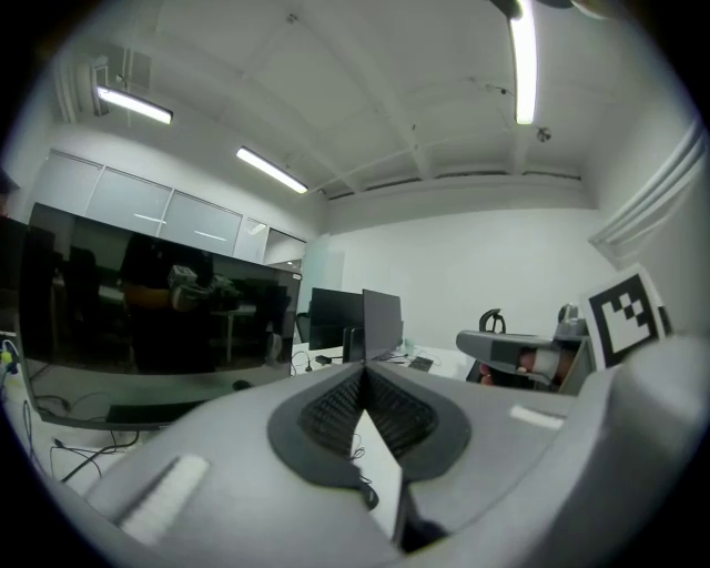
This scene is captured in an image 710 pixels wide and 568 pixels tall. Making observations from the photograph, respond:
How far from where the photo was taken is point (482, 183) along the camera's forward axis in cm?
197.3

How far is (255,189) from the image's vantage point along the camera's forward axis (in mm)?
2407

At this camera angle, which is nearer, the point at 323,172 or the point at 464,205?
the point at 464,205

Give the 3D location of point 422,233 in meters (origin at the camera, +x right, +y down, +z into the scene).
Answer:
(0.963, -0.726, 2.359)

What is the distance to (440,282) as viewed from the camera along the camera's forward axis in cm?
208.9

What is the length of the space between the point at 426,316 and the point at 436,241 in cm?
107.3

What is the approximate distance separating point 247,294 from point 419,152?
8.904ft

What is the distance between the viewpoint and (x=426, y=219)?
2.358 m

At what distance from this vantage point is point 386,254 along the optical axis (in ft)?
8.572

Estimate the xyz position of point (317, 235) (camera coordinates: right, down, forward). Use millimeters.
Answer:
(-910, -1050, 3657)

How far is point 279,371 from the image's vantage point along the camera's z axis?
37.2cm

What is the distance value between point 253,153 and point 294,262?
6.714 ft

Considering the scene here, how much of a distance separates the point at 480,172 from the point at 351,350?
3.143 metres

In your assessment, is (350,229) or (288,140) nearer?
(288,140)

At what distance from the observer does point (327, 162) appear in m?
2.416

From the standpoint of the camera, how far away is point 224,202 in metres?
2.016

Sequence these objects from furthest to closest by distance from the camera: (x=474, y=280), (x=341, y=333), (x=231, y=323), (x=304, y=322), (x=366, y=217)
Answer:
1. (x=366, y=217)
2. (x=474, y=280)
3. (x=304, y=322)
4. (x=341, y=333)
5. (x=231, y=323)

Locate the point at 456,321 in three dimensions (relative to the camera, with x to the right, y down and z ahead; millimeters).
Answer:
(1242, 497, 1897)

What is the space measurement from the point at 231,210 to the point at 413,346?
9.956 ft

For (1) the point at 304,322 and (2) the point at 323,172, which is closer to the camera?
(1) the point at 304,322

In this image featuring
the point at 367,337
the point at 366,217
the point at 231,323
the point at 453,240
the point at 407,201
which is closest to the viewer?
the point at 231,323

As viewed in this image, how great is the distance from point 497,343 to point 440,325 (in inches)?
84.86

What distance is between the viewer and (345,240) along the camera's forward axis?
3.159m
